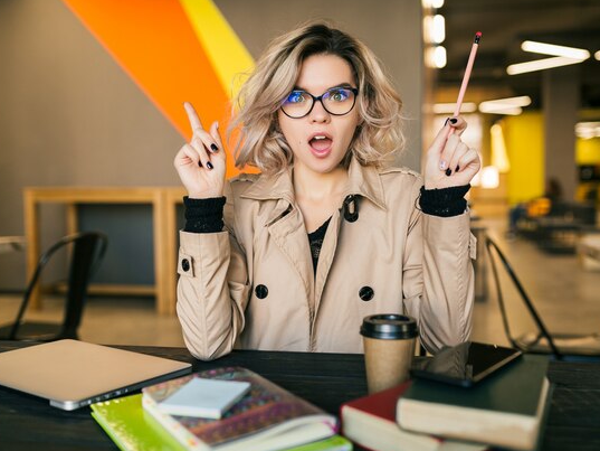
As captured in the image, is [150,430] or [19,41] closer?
[150,430]

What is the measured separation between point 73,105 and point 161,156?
3.10 feet

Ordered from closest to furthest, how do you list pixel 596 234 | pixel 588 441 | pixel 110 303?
pixel 588 441
pixel 110 303
pixel 596 234

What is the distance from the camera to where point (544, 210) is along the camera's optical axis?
11.0 meters

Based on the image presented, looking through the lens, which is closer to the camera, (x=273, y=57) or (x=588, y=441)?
(x=588, y=441)

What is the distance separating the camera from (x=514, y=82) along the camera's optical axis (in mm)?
14064

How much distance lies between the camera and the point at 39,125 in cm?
559

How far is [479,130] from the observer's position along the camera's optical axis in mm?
18892

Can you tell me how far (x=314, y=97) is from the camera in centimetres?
138

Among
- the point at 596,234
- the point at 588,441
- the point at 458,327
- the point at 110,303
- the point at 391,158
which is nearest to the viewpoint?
the point at 588,441

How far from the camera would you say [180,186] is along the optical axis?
5.30m

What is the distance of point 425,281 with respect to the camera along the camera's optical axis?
129cm

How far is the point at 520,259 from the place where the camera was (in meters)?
8.50

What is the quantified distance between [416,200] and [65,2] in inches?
197

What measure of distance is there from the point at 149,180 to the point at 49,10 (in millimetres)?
1758

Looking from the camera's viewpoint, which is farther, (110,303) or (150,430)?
(110,303)

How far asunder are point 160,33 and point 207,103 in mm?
728

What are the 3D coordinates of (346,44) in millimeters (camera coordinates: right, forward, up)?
(112, 1451, 432)

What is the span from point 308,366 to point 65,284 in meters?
4.78

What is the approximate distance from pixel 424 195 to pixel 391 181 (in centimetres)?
29

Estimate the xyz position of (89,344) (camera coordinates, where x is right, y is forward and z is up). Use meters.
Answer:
(-0.39, 1.14, -0.22)

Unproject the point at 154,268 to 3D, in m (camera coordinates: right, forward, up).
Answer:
(-1.31, 5.53, -0.38)

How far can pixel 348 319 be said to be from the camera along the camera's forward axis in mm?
1400
